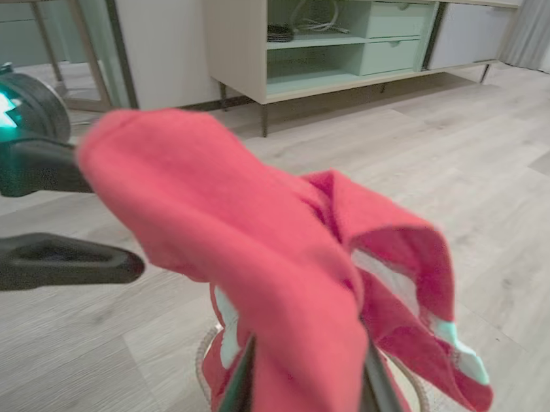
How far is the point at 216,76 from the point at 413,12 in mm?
983

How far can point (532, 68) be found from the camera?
10.012 feet

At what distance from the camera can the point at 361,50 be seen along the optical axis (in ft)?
4.893

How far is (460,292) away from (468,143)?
100.9cm

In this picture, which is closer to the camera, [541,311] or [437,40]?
[541,311]

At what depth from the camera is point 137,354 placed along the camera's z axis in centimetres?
63.2

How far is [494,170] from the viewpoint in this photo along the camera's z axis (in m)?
1.290

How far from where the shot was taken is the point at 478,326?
681mm

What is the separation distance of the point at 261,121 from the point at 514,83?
233.4cm

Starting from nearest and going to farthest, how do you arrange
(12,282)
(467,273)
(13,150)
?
1. (12,282)
2. (13,150)
3. (467,273)

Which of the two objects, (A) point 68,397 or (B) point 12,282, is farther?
(A) point 68,397

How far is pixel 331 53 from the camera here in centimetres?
164.8

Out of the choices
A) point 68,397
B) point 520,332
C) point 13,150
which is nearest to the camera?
point 13,150

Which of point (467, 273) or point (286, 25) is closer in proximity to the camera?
point (467, 273)

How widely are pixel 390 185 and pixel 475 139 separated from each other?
2.453ft

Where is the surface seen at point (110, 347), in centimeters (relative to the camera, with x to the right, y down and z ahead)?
(-31.3, 27.3, 64.7)

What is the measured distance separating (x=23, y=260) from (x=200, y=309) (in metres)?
0.625

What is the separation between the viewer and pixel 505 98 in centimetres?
215.7

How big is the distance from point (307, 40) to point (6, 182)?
135.3 cm

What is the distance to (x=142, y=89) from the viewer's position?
141.9cm

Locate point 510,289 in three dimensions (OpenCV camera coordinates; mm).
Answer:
(598, 214, 768)

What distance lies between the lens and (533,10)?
9.327 ft

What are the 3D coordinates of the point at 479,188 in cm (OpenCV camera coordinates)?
(77.3, -6.6, 116.7)
